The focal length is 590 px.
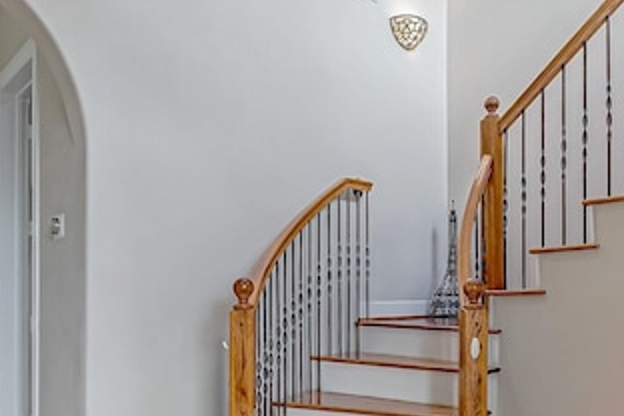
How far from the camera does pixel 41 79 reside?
10.4ft

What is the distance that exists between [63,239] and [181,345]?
2.41 feet

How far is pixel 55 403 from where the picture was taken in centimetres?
268

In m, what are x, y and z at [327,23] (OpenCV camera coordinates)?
(0.09, -1.07, 3.70)

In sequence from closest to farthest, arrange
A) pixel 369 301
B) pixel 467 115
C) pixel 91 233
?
pixel 91 233 → pixel 369 301 → pixel 467 115

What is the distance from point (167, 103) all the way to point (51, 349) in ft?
4.27

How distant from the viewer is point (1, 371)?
3.49m

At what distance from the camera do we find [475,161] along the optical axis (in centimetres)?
429

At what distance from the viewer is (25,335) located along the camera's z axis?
3606mm

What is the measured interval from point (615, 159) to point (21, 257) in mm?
3734

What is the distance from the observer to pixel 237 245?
2936mm

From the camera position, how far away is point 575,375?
2.55 metres

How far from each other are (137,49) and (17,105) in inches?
62.4

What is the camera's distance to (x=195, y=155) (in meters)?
2.82

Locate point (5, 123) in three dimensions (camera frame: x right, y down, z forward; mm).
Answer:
(-1937, -514, 3775)

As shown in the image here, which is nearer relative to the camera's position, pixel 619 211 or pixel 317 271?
pixel 619 211

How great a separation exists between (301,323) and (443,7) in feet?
9.12

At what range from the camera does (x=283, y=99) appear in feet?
10.9

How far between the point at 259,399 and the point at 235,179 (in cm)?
110

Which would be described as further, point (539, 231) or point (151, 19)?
point (539, 231)

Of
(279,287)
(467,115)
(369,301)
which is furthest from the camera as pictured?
(467,115)

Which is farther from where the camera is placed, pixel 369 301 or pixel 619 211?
pixel 369 301

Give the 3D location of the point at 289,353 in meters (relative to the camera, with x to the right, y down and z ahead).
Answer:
(-0.12, 0.77, 3.00)
